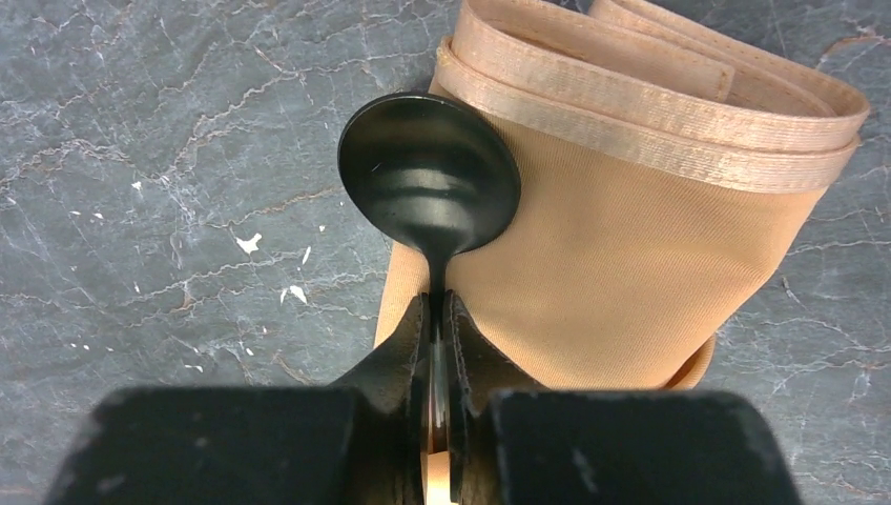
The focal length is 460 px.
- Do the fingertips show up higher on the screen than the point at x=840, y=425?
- yes
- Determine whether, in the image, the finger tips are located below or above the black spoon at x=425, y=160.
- below
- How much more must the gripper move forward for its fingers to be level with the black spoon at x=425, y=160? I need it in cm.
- 1.3 cm
